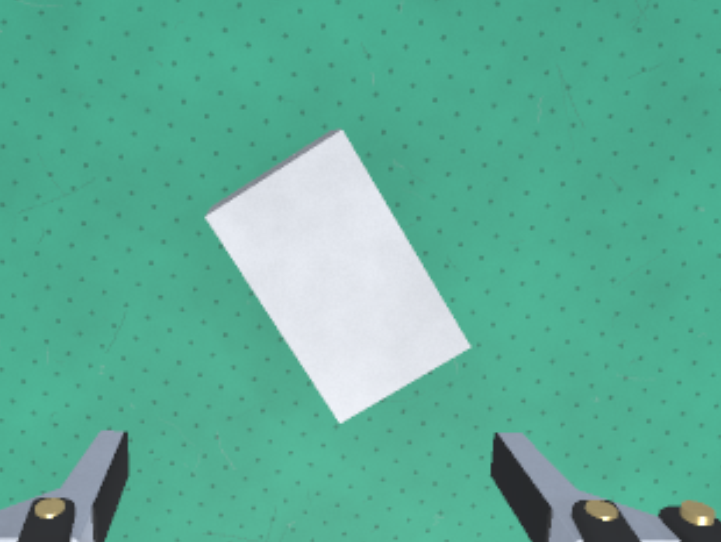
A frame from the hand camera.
Estimate the camera's range to the block seen at [338, 275]. In metres, please. Return JSON.

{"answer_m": 0.227}

In this picture, how far from the camera is point [15, 473]? In metres, please. Return JSON.

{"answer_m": 0.255}

Point [331, 250] is how far from the camera? In metres, please. Return JSON.

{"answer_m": 0.225}

What is the depth value of point [5, 63]? In metres, please. Return JSON.

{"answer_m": 0.224}

What is the depth separation between point [31, 110] and point [491, 312], the farther of the two? In metres, please. Return JSON.

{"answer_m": 0.044}

